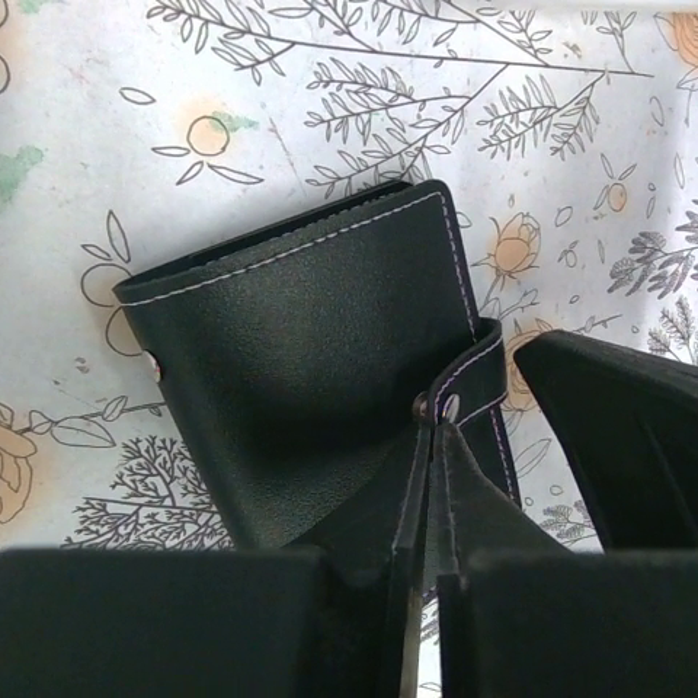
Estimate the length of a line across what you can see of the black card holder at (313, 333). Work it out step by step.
Actual span: about 8.1 cm
Opposite edges: (186, 440), (498, 325)
Span in the image = sqrt((498 - 186)^2 + (440 - 325)^2) = 333 px
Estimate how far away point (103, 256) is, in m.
0.12
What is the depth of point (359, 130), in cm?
14.8
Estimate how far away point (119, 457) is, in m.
0.13
